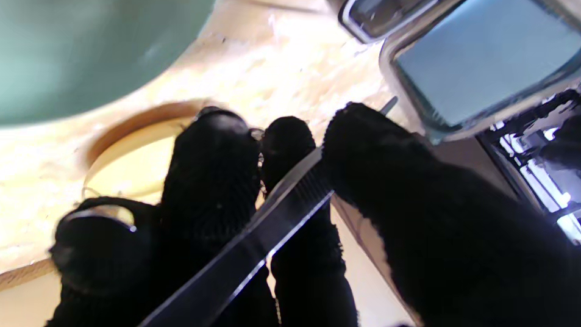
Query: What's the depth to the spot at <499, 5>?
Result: 159 millimetres
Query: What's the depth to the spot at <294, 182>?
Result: 93 millimetres
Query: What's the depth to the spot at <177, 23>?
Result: 98 millimetres
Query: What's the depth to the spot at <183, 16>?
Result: 95 millimetres
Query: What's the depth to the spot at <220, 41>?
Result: 145 millimetres
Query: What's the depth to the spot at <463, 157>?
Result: 837 millimetres
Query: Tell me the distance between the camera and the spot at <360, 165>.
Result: 80 millimetres
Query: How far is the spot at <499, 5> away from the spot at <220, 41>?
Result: 125 millimetres
